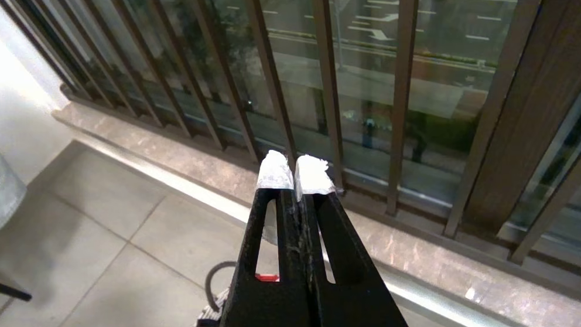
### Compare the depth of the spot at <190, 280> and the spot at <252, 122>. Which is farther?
the spot at <190, 280>

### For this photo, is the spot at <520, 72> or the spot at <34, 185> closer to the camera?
the spot at <520, 72>

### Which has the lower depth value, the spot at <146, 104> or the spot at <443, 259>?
the spot at <443, 259>

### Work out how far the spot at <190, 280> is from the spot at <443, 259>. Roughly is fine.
79 centimetres

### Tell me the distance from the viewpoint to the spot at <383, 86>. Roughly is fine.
66 centimetres

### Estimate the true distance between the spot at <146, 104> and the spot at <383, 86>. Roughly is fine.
79 centimetres

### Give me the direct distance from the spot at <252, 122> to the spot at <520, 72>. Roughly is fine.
60 centimetres

